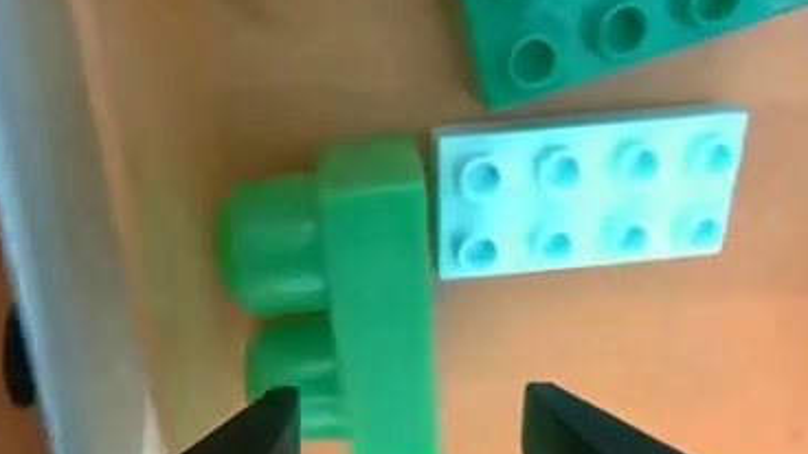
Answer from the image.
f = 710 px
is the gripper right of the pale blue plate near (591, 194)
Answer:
nope
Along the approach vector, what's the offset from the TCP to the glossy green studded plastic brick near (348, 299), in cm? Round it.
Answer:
It's 3 cm.
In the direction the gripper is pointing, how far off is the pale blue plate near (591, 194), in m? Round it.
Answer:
0.05 m.
